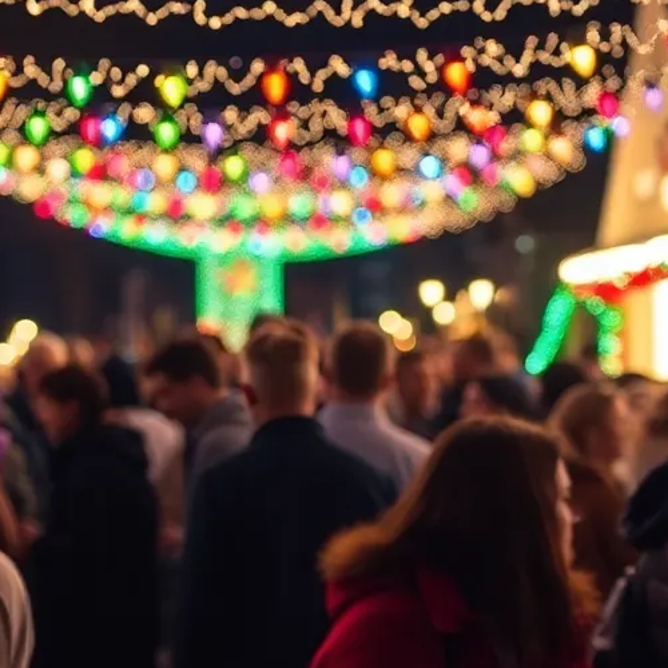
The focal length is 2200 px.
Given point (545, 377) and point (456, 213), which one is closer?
point (545, 377)

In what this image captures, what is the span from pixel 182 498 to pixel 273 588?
450 cm

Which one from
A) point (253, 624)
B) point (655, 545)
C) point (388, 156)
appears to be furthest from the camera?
point (388, 156)

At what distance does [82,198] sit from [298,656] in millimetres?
30417

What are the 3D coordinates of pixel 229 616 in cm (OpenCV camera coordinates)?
(-32, 85, 671)

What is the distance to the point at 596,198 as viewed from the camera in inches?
1877

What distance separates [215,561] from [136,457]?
1408mm

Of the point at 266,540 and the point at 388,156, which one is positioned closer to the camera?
the point at 266,540

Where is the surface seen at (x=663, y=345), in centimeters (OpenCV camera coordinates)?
(435, 14, 2951)

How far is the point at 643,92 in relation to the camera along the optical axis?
2619 cm

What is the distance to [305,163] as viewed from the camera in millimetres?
35657

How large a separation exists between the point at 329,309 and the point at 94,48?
40854mm

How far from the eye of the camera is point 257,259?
5859cm

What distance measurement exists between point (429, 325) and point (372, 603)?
59.8 meters

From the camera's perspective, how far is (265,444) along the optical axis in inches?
271

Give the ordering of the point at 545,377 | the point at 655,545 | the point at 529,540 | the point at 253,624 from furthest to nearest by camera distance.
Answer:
1. the point at 545,377
2. the point at 253,624
3. the point at 655,545
4. the point at 529,540

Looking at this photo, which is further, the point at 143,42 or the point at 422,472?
the point at 143,42

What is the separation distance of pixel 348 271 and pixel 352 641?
249 feet

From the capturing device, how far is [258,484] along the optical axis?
22.2 ft

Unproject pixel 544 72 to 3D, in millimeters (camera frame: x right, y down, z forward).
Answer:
(3463, -4298, 36338)

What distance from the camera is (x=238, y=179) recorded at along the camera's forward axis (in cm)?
3011

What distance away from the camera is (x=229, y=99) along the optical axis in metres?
44.1

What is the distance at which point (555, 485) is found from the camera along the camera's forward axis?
4.45 m
